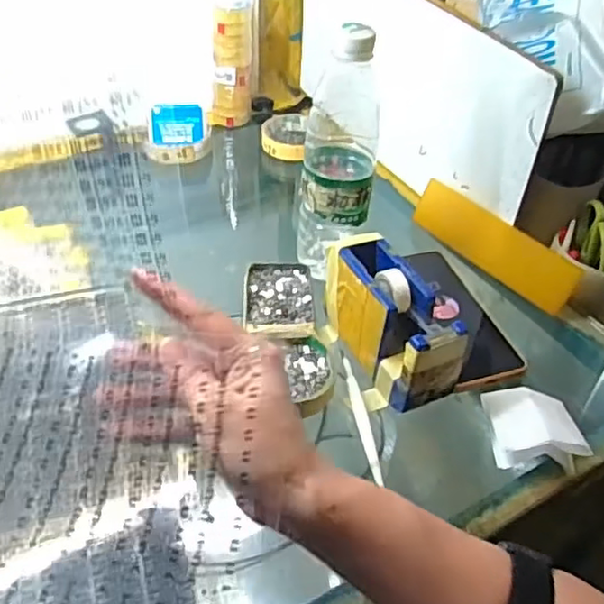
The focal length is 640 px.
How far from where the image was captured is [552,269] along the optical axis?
0.600 m

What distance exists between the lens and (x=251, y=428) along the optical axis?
306 millimetres

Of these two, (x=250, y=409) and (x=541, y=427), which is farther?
(x=541, y=427)

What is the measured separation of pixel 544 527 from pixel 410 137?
46.5 cm

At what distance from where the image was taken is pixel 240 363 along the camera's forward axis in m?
0.336

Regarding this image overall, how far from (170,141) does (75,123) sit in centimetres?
10.9

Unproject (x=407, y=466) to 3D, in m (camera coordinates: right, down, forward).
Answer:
(0.144, 0.224, 0.877)

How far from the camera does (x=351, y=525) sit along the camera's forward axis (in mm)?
308

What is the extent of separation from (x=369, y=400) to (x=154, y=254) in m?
0.250

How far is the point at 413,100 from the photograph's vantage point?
2.279 feet

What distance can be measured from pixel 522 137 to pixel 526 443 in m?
0.276

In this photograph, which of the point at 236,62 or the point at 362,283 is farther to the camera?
the point at 236,62

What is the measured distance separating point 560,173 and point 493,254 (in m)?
0.129

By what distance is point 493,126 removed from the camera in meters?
0.602

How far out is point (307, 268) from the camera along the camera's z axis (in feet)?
2.012

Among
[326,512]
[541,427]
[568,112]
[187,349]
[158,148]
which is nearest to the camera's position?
[326,512]

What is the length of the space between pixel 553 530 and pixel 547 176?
1.287 feet

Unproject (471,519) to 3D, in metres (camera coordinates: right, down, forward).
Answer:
(0.118, 0.151, 0.447)

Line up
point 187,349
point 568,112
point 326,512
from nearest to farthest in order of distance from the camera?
point 326,512, point 187,349, point 568,112

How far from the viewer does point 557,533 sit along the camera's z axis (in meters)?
0.719

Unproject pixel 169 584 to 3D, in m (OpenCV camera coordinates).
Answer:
(-0.079, 0.168, 0.384)

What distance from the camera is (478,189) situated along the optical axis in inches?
25.91

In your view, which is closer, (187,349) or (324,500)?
(324,500)
